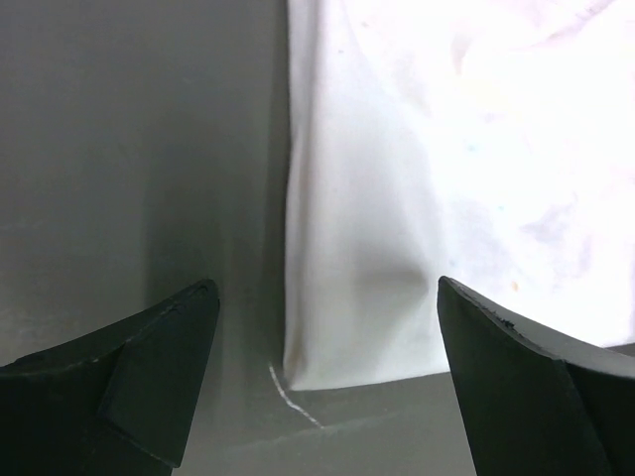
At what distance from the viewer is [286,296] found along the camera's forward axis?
0.533ft

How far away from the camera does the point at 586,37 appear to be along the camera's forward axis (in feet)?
0.70

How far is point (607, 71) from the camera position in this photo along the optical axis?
0.715ft

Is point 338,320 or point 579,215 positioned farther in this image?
point 579,215

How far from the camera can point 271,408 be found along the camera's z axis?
16.2 centimetres

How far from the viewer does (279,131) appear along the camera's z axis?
0.16m

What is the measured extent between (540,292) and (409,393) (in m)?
0.08

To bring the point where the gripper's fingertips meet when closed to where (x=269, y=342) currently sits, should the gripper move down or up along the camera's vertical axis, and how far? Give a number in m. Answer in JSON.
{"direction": "down", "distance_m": 0.024}

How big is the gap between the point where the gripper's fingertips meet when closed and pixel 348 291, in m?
0.01

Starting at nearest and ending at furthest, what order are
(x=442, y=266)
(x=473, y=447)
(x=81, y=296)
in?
(x=473, y=447), (x=81, y=296), (x=442, y=266)

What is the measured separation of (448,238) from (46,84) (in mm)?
169

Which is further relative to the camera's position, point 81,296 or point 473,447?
point 81,296

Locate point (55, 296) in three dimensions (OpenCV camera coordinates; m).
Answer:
(-0.092, 0.020, 0.132)

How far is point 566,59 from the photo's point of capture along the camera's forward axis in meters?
0.21

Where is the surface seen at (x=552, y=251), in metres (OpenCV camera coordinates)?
(0.119, 0.007, 0.199)

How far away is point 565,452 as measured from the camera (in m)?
0.07

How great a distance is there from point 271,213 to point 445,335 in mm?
82

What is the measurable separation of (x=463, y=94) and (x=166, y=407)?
17.7cm

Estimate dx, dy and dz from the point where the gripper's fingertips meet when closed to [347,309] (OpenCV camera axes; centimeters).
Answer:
(0.9, 1.0, 0.8)

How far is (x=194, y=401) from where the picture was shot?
124 millimetres

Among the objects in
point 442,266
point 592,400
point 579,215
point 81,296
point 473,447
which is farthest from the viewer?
point 579,215

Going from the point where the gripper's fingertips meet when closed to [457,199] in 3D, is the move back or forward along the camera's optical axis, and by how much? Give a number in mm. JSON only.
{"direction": "forward", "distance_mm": 34}

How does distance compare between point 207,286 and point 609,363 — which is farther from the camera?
point 207,286

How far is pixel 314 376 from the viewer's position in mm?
153

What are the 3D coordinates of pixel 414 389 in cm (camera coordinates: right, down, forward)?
(4.5, 7.4, 18.9)

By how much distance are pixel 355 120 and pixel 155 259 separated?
0.318 feet

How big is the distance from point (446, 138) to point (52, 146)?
0.16m
